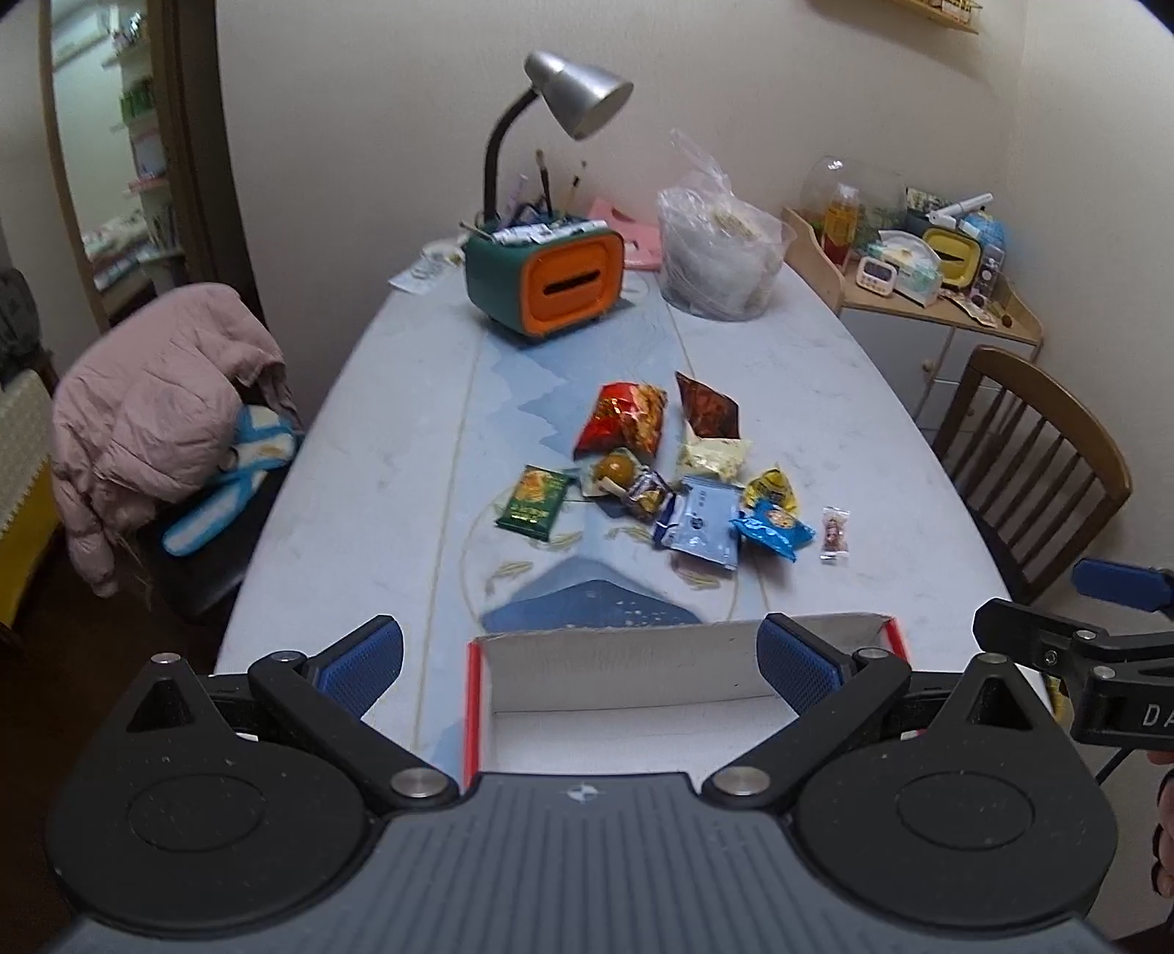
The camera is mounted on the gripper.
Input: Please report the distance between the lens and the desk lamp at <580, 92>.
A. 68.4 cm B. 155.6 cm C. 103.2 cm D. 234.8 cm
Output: A. 68.4 cm
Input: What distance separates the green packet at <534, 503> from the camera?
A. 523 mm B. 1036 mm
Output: A. 523 mm
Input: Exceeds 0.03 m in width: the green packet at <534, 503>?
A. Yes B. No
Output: A. Yes
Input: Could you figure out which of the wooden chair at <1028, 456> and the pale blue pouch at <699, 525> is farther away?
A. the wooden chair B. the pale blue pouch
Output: A. the wooden chair
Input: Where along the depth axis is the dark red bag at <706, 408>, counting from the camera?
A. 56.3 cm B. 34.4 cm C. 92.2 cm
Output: A. 56.3 cm
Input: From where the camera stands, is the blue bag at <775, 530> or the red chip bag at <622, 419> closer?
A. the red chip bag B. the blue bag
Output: B. the blue bag
